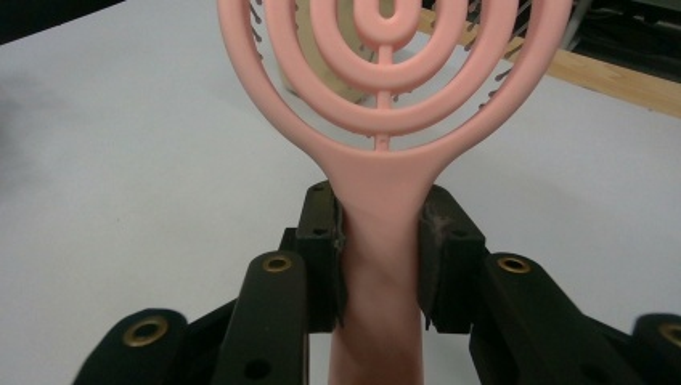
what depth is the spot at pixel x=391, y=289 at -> 76 mm
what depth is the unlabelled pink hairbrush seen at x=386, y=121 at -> 67 mm
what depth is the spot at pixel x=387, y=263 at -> 75 mm
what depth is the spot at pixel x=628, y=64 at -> 1395 mm
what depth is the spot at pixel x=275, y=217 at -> 240 mm
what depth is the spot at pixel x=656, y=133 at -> 279 mm
